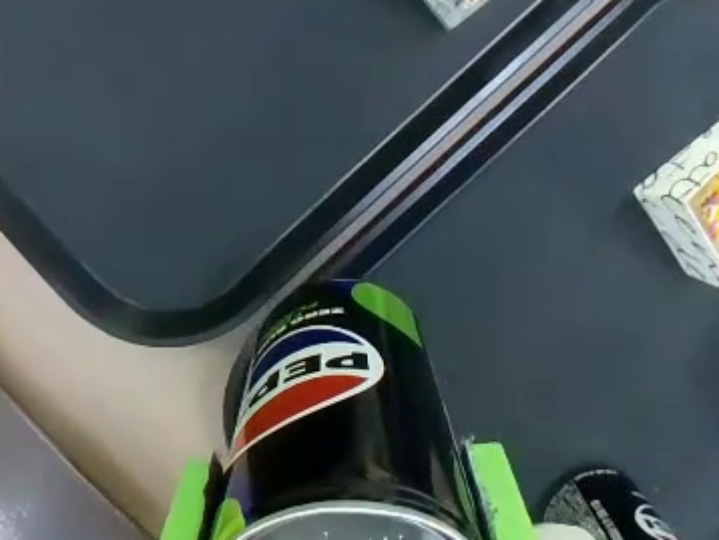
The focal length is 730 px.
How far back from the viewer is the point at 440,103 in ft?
1.007

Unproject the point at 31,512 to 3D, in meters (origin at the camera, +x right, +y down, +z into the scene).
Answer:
(-0.169, 0.126, 0.336)

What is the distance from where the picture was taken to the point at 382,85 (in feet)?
0.999

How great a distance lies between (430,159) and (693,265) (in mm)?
130

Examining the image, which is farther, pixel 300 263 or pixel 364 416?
pixel 300 263

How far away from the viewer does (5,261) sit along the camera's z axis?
313 millimetres

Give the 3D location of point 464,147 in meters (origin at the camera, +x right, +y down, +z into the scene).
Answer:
(0.046, -0.053, 0.311)

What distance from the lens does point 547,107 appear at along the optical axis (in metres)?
0.308

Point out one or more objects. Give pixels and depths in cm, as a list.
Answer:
- can [344, 480]: 12.6 cm

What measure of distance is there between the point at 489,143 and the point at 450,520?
21.6cm

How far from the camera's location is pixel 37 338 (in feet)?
1.050

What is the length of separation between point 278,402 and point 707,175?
209 millimetres

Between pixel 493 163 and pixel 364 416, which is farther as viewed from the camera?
pixel 493 163

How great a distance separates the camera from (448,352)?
12.88 inches

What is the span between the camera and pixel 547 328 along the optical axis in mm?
327

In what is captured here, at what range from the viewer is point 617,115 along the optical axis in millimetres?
310

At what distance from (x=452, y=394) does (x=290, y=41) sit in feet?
0.571
